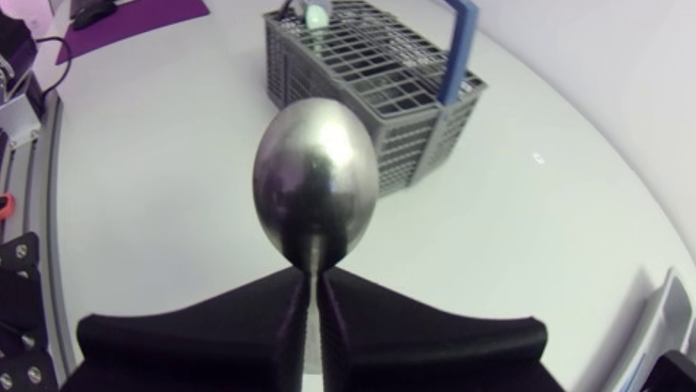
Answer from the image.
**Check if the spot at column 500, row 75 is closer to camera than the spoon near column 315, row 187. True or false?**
false

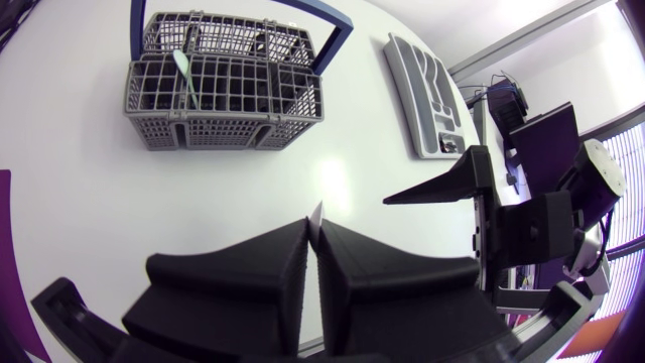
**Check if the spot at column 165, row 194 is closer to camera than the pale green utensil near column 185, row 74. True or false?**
false

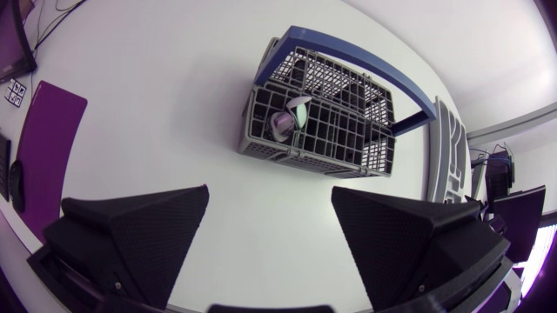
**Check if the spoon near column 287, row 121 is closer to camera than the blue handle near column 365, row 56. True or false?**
false

